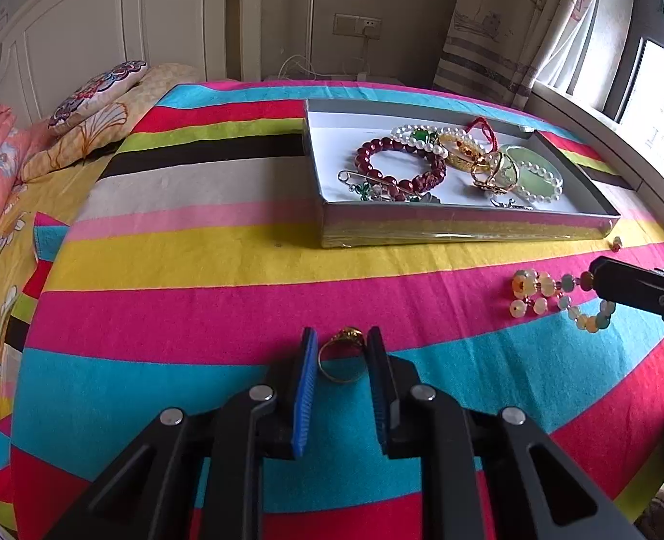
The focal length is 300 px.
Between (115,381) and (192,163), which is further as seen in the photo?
(192,163)

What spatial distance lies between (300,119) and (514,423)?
1.025 ft

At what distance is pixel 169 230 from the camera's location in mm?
172

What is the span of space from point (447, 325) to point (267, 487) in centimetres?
11.3

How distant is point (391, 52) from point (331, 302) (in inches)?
44.83

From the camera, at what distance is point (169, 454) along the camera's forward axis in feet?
0.179

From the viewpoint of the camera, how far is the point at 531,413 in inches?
4.31

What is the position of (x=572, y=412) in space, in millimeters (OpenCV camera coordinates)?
(128, 78, 107)

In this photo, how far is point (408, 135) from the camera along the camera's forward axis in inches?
10.11

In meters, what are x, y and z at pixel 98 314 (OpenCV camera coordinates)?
(-0.133, 0.026, 0.129)

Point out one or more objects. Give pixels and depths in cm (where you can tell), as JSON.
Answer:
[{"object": "window sill", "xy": [618, 157]}, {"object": "gold ring", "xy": [342, 355]}, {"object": "red bead bracelet", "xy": [399, 165]}, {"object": "grey jewelry tray", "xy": [440, 231], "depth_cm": 16.6}]

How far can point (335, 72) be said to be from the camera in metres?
0.935

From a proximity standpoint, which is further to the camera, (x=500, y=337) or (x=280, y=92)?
(x=280, y=92)

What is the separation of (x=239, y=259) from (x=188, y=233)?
0.043 m

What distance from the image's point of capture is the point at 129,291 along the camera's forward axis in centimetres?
14.1

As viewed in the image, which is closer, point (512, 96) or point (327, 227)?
point (327, 227)

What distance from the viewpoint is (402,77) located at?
97.1cm

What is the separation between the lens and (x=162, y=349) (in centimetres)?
12.3
